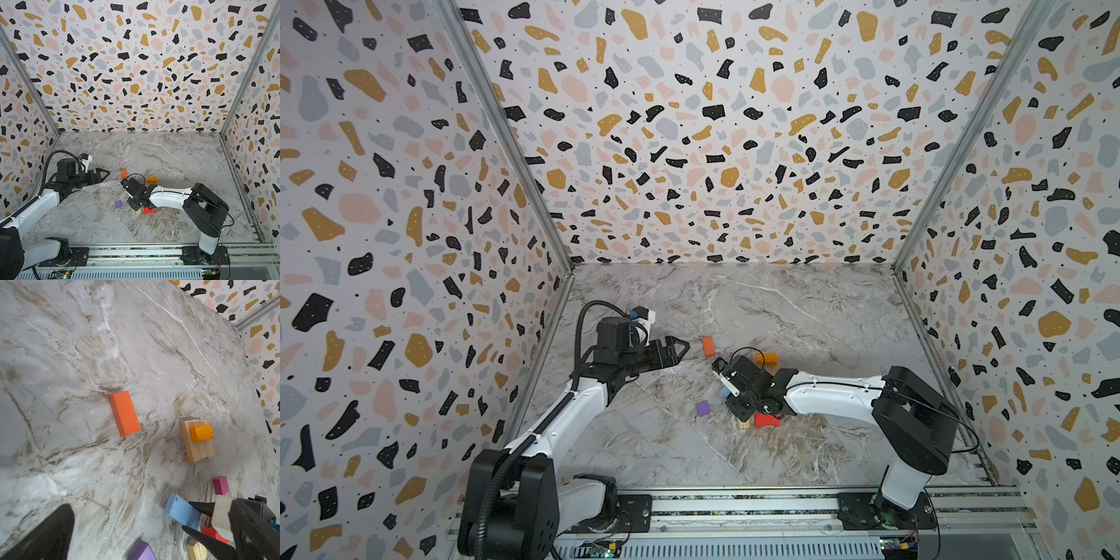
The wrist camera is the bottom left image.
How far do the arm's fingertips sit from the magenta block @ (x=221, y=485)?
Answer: 309 mm
